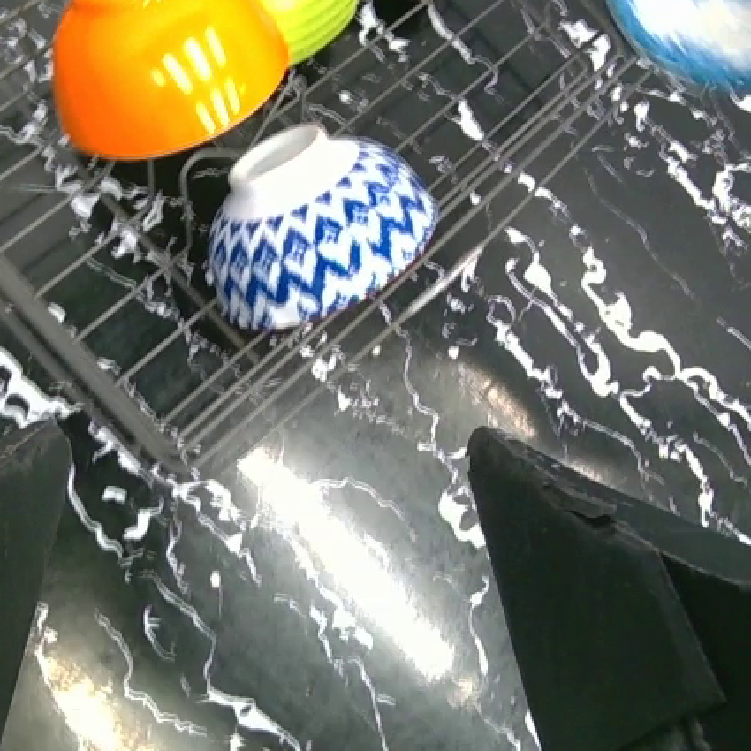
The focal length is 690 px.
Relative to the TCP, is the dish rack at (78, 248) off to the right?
No
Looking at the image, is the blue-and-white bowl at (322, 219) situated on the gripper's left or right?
right
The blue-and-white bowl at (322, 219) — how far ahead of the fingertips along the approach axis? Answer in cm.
14.8
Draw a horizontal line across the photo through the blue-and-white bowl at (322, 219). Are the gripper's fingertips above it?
No
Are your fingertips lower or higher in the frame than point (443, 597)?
Higher
